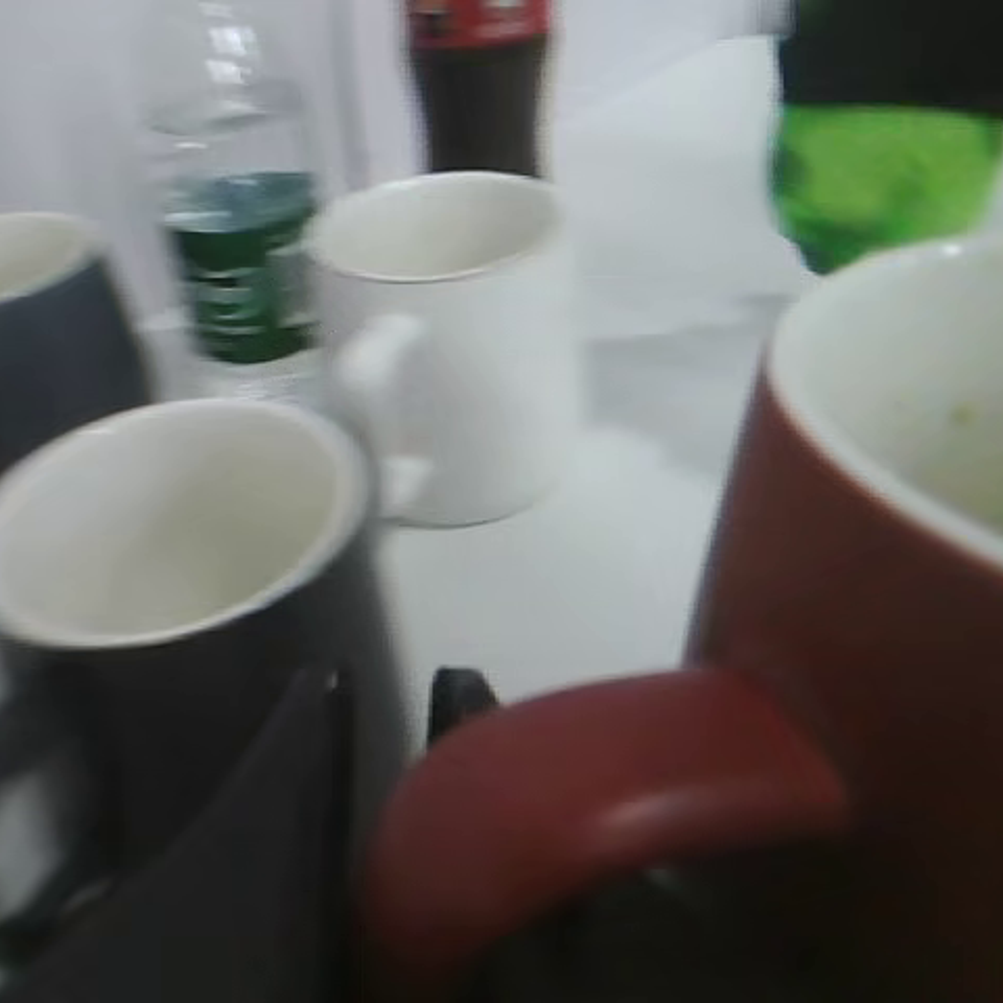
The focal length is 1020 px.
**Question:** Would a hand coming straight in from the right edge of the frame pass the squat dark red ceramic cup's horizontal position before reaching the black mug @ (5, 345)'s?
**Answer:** Yes.

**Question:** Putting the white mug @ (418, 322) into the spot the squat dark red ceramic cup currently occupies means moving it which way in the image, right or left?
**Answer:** Right.

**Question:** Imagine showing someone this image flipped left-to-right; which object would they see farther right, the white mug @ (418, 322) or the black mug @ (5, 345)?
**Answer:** The black mug.

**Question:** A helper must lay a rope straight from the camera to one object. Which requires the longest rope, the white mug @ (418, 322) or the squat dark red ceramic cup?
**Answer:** The white mug.

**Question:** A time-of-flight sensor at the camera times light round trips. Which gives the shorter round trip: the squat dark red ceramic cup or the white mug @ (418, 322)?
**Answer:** The squat dark red ceramic cup.

